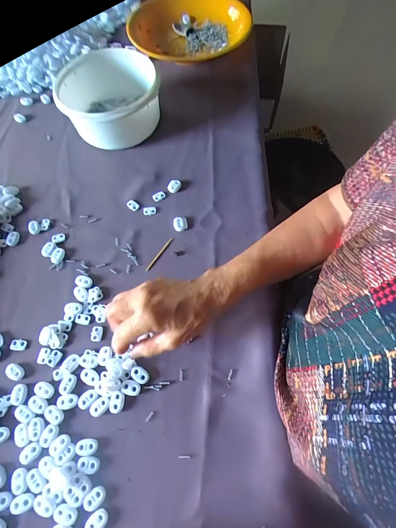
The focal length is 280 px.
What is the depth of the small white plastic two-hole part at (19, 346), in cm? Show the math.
Edge pixels: (9, 345), (27, 345)
Real size: about 2.2 cm
Size in the image = 27 - 9 = 18 px
Depth = focal length * real size / size in the image = 280 * 2.2 / 18 = 34.2 cm
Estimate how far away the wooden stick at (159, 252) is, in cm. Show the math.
Edge pixels: (173, 237), (145, 271)
Real size: about 6.0 cm
Size in the image = sqrt((173 - 145)^2 + (271 - 237)^2) = 44 px
Depth = focal length * real size / size in the image = 280 * 6.0 / 44 = 38.2 cm
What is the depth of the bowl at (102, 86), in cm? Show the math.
Edge pixels: (52, 98), (159, 98)
Real size: about 17.4 cm
Size in the image = 159 - 52 = 107 px
Depth = focal length * real size / size in the image = 280 * 17.4 / 107 = 45.5 cm
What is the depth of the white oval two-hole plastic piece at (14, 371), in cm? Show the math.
Edge pixels: (4, 372), (25, 372)
Real size: about 2.4 cm
Size in the image = 25 - 4 = 21 px
Depth = focal length * real size / size in the image = 280 * 2.4 / 21 = 32.0 cm
